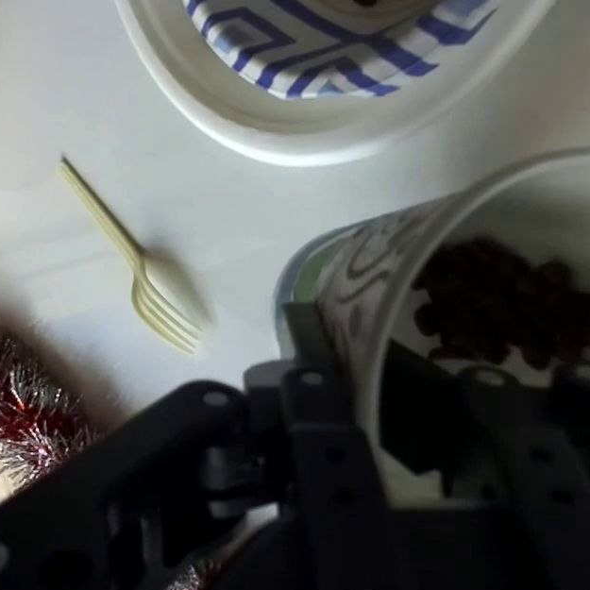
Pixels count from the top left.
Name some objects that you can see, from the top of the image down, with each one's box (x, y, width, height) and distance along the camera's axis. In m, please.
beige plastic fork: [60, 159, 143, 195]; 0.369 m
brown round bead: [413, 303, 29, 34]; 0.220 m

